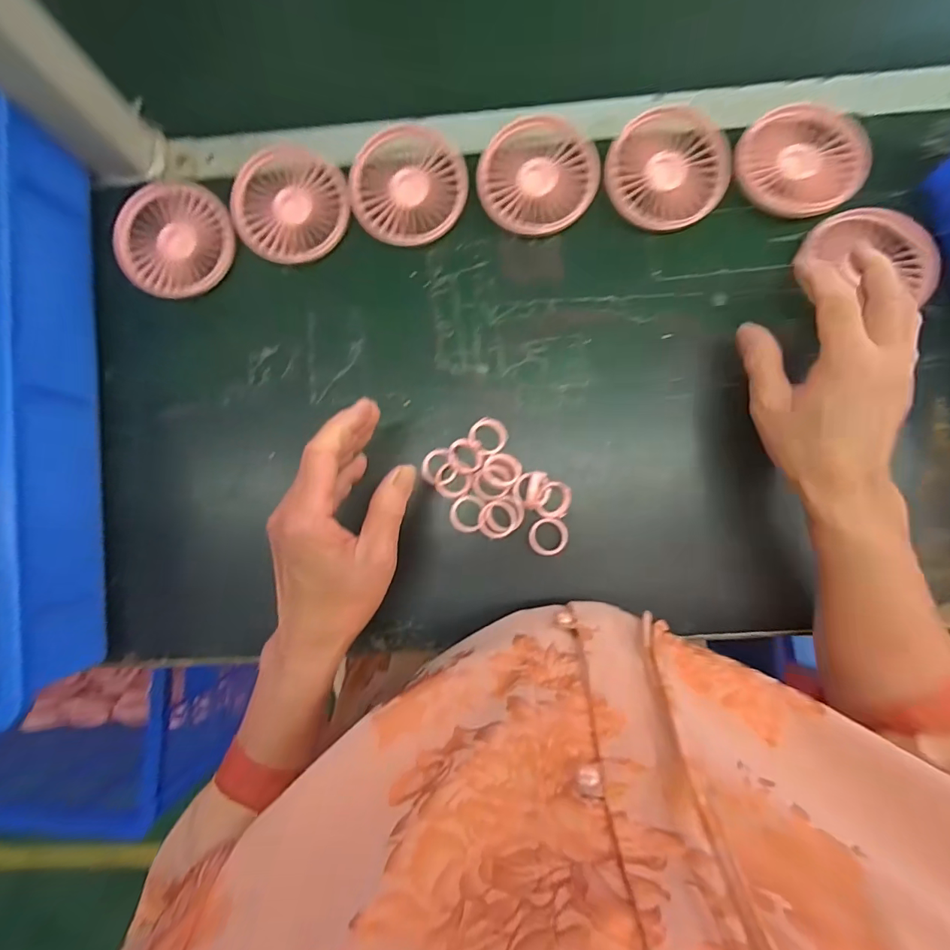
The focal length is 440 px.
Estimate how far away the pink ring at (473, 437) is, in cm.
34.4
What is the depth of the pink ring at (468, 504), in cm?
34.1
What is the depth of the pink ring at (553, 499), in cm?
33.5
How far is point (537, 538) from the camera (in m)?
0.33
